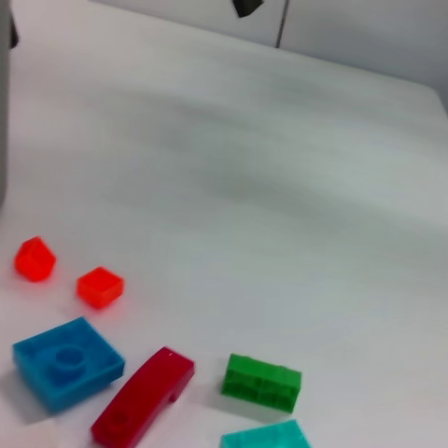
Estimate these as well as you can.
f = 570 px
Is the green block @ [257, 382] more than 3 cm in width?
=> no
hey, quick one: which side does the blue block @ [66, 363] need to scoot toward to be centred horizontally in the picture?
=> right
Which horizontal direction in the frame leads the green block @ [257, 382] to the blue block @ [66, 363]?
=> left
